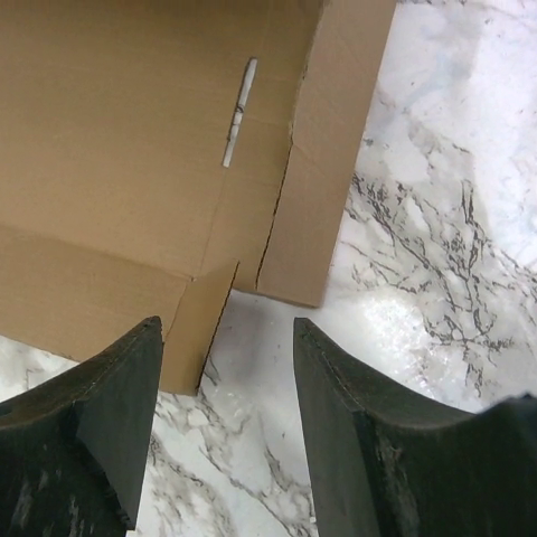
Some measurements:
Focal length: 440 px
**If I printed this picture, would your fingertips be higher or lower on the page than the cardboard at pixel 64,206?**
lower

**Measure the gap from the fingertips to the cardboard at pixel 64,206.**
15 cm

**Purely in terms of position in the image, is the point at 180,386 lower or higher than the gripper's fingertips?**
lower

